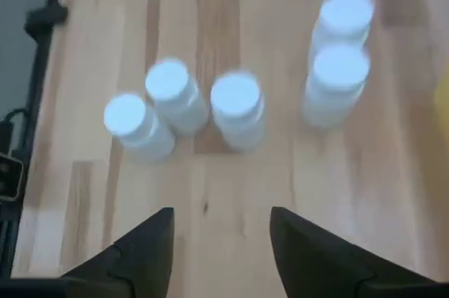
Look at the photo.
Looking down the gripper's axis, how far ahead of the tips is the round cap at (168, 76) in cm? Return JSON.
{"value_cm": 14.6}

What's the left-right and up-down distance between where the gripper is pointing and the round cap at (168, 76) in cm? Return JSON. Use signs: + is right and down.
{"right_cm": -3.3, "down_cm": -4.0}

